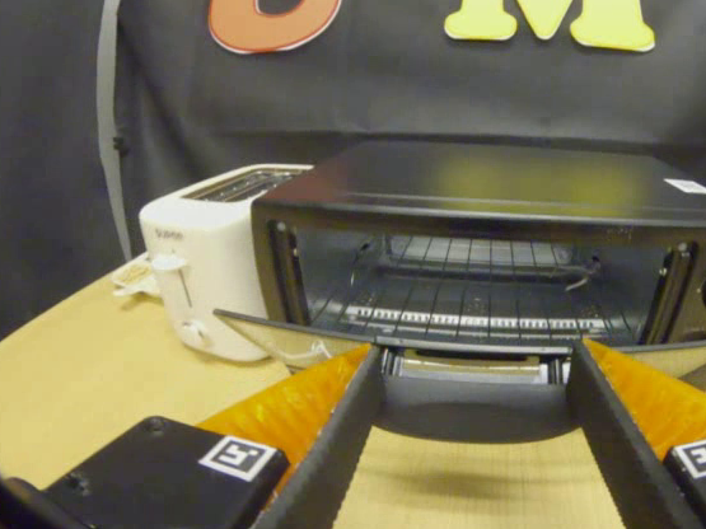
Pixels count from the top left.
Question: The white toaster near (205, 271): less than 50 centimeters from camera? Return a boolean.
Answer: true

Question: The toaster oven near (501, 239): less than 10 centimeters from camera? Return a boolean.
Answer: false

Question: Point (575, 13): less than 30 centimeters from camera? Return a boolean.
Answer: false

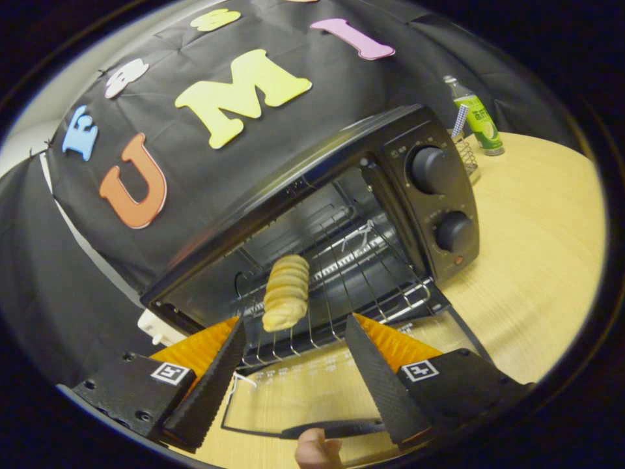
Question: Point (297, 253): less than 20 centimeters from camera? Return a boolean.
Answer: false

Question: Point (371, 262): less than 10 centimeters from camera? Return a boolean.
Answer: false

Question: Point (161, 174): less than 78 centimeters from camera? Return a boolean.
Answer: true

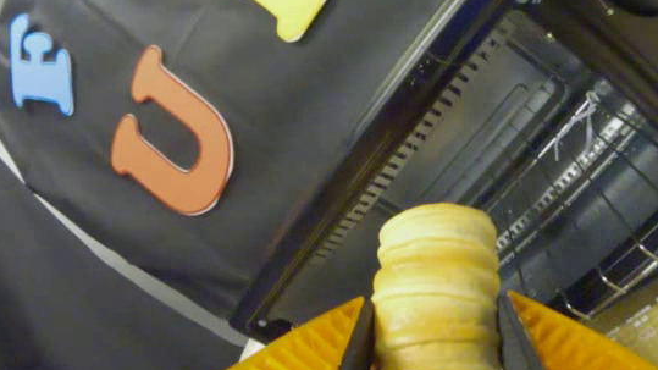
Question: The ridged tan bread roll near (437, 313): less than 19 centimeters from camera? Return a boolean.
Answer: true

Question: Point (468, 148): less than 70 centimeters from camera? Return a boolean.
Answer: true

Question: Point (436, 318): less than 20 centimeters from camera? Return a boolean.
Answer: true

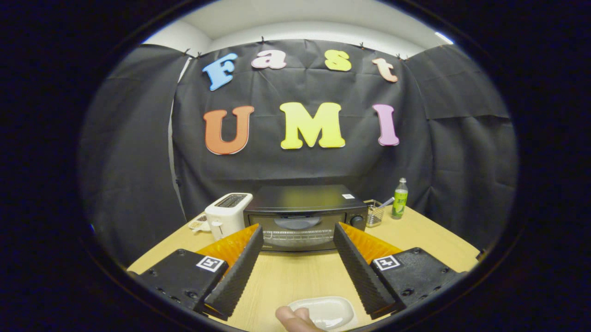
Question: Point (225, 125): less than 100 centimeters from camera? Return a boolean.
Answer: true

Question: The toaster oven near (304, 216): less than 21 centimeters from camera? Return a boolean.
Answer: false

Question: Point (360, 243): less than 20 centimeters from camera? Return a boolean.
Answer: true

